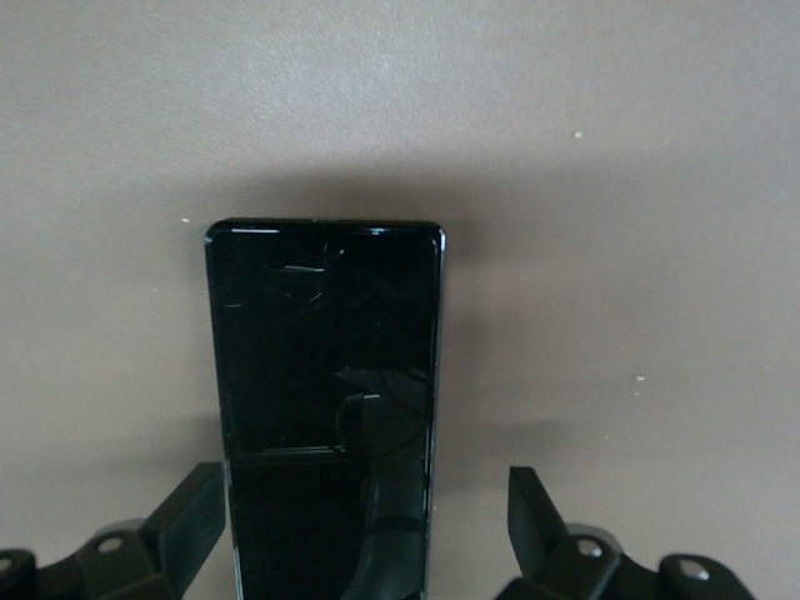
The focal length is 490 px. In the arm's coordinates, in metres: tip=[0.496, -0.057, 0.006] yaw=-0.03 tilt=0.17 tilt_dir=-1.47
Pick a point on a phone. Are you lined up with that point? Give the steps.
Phone: at (329, 375)
Where the gripper would land: (371, 478)
Error right in the picture ≈ -0.011 m
Error up in the picture ≈ 0.040 m
Picture right, in the arm's axes = (cos(yaw), sin(yaw)) = (cos(-0.03), sin(-0.03)) = (1.000, -0.030)
Picture up, in the arm's axes = (-sin(yaw), cos(yaw)) = (0.030, 1.000)
Move = error right · picture right + error up · picture up = -0.011 · (1.000, -0.030) + 0.040 · (0.030, 1.000) = (-0.010, 0.040) m
New position = tip + move = (0.496, -0.057) + (-0.010, 0.040) = (0.486, -0.017) m
Length of the move = √((-0.010)² + 0.040²) = 0.041 m
Lined up (within 0.02 m)? 0.041 ≥ 0.02, so no
